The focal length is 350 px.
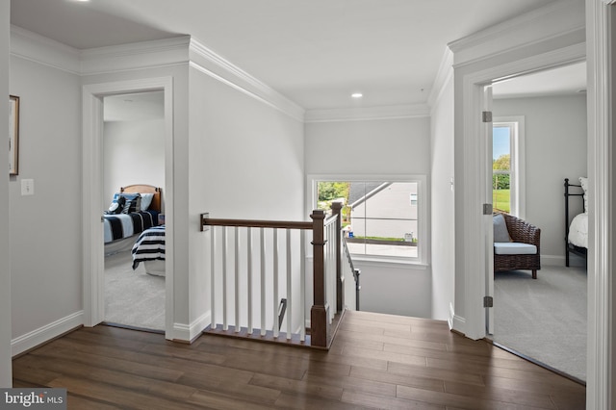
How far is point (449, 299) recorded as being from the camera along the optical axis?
327 centimetres

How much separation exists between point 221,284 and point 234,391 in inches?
49.5

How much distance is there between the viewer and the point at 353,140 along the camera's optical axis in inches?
213

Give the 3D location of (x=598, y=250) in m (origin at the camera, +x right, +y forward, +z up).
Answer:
(1.20, 1.46, -0.19)

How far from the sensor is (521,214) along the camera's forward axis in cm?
512

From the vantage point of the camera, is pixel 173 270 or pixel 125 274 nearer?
pixel 173 270

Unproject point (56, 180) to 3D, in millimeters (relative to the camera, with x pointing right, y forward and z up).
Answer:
(-2026, 2842, 198)

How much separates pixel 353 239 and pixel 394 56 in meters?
3.21

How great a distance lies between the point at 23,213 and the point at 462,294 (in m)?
3.41

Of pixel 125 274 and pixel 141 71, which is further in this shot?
pixel 125 274

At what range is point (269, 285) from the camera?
412cm

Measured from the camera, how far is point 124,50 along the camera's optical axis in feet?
9.33

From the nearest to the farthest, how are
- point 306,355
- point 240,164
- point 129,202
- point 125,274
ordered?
point 306,355
point 240,164
point 125,274
point 129,202

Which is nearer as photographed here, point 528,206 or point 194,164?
point 194,164

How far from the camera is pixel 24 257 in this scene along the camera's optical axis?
2617 mm

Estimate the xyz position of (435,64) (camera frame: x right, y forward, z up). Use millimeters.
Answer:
(1193, 3303, 1319)

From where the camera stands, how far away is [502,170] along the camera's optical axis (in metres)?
5.23

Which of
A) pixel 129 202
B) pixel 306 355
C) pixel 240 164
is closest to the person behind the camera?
pixel 306 355

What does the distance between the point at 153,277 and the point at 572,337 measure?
468cm

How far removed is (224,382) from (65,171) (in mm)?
2151

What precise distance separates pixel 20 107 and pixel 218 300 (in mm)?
2132

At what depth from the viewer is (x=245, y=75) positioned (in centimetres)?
356

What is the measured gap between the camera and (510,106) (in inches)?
201
